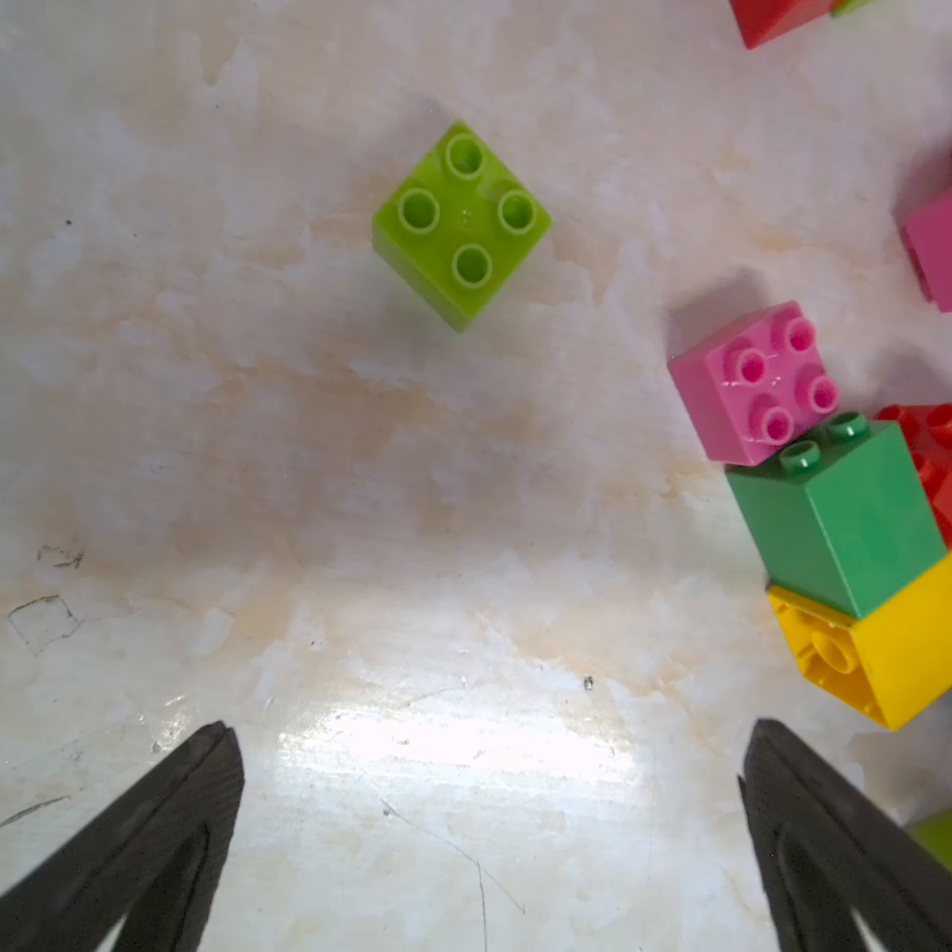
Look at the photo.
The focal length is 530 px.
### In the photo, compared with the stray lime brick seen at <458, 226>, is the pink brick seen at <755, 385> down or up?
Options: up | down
down

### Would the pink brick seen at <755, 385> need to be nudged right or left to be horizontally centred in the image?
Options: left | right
left

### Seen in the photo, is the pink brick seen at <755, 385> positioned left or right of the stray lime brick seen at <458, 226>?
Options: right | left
right

